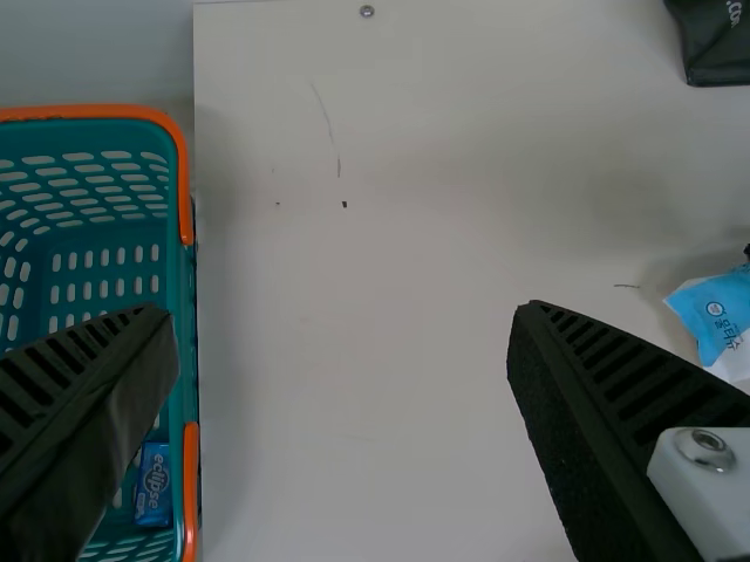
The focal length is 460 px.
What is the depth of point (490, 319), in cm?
38.2
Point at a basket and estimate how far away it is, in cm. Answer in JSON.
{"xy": [97, 234], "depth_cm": 52.3}
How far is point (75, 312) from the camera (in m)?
0.503
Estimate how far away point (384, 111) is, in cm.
42.8
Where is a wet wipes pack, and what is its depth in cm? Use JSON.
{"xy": [711, 305], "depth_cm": 35.4}
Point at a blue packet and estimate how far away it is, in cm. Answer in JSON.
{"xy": [152, 491], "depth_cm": 44.0}
